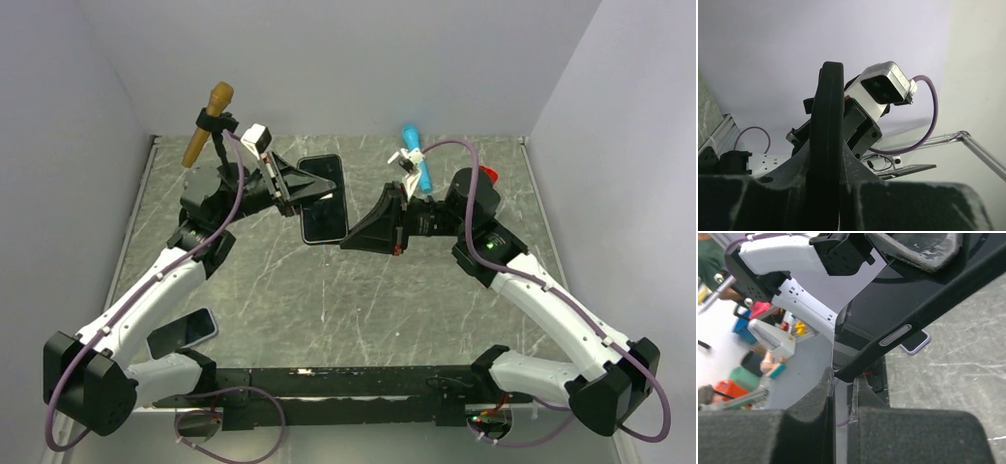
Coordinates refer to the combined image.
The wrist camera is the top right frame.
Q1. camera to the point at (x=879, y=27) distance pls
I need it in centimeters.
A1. The point at (x=879, y=27) sits about 72.2 cm away.

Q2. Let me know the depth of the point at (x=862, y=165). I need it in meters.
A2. 0.093 m, roughly.

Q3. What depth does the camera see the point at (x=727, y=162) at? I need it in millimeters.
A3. The depth is 487 mm.

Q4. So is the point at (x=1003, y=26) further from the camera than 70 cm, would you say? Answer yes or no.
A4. Yes.

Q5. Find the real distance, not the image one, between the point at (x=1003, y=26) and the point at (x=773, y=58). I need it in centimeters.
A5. Around 90.1 cm, point to point.

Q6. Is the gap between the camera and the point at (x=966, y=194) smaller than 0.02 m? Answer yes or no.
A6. No.

